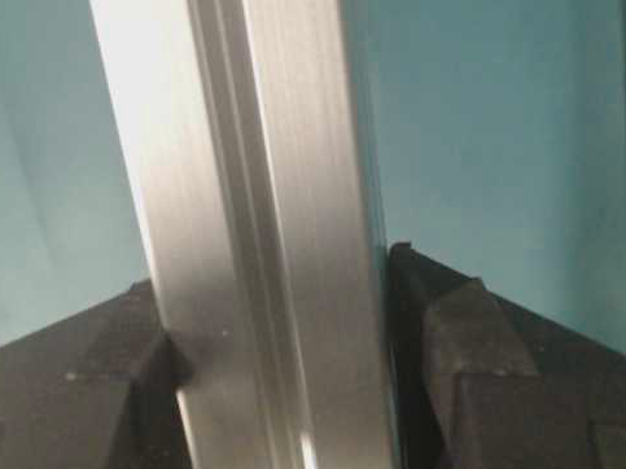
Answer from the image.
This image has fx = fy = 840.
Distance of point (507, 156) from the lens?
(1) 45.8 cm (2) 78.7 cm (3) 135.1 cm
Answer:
(1) 45.8 cm
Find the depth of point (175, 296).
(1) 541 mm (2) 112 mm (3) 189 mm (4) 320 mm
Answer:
(2) 112 mm
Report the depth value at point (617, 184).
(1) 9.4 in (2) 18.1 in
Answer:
(2) 18.1 in
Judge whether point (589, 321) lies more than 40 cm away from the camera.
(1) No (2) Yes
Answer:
(2) Yes
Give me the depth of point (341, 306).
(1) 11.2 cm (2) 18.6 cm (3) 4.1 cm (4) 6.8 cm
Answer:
(1) 11.2 cm
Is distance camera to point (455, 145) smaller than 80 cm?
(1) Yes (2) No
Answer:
(1) Yes
